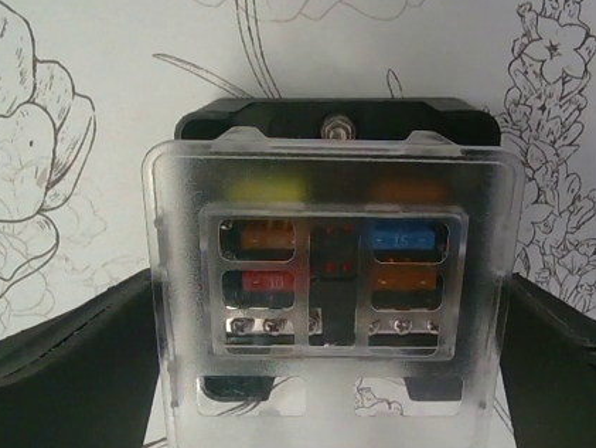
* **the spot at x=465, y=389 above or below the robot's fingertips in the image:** Below.
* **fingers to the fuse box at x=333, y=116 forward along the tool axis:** 4 cm.
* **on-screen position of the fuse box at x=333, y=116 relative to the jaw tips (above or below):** Above.
